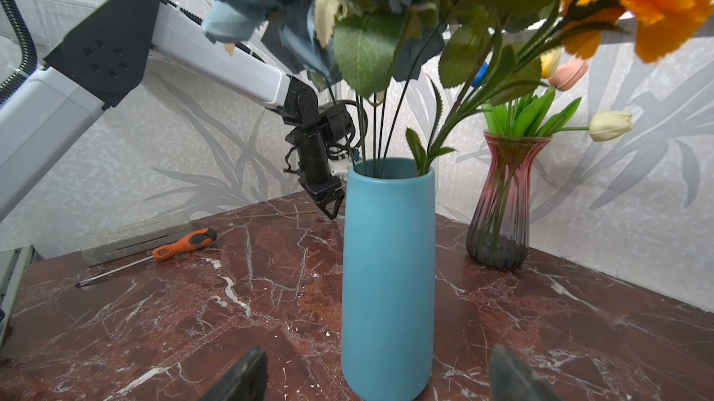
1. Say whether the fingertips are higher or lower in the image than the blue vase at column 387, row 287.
The fingertips are lower in the image.
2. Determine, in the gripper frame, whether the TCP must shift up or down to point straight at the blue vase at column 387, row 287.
Move the gripper down.
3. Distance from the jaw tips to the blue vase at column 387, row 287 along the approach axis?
10.8 cm along the approach axis.
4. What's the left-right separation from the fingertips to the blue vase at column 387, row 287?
1.2 cm to the right, more or less.
